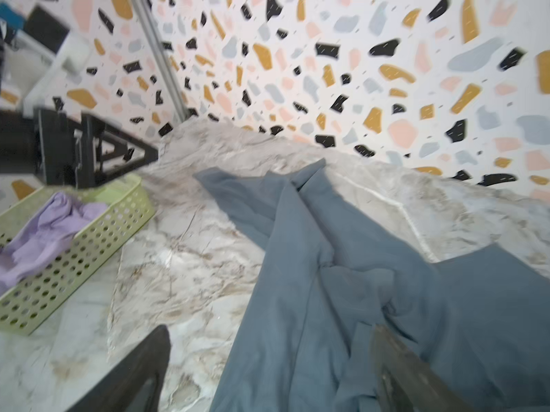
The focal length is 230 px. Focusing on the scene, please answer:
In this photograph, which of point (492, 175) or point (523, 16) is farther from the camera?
point (492, 175)

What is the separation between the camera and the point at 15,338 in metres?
0.355

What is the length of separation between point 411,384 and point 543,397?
1.098ft

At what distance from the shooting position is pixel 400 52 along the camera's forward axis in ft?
1.340

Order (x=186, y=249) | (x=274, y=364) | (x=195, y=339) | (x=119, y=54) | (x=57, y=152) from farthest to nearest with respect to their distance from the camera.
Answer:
(x=119, y=54), (x=186, y=249), (x=195, y=339), (x=274, y=364), (x=57, y=152)

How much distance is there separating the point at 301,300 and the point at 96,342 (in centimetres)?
30.7

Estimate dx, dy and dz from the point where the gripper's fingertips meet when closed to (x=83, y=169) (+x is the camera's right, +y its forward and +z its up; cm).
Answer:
(-17.3, 11.5, 8.1)

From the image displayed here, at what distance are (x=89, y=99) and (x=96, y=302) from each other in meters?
0.505

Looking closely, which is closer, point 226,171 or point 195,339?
point 195,339

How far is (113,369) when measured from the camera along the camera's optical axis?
0.228ft

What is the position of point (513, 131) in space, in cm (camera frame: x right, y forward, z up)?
(40.1, 39.5, 11.8)

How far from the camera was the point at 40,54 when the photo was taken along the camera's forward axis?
0.208 metres

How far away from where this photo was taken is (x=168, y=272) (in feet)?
1.314

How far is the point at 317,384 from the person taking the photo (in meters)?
0.279

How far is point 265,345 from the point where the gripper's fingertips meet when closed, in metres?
0.249

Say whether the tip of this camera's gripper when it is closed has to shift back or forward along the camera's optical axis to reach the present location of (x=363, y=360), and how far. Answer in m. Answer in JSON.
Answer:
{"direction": "forward", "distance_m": 0.182}

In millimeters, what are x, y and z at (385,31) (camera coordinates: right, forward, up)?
(191, 400, 283)

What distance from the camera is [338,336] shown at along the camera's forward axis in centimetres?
30.3

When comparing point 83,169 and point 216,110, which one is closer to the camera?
point 83,169

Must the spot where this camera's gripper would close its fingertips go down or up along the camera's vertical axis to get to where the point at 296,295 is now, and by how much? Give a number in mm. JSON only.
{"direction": "down", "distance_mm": 75}

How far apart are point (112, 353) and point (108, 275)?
0.133m

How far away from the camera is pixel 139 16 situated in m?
0.621

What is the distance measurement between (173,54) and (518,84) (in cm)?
79.5

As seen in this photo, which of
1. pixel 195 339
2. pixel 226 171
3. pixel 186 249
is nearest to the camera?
pixel 195 339

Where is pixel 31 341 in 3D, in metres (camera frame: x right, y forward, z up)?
(-0.372, 0.349, -0.194)

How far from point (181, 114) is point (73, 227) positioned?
1.617 feet

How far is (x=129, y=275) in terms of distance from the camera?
40.5cm
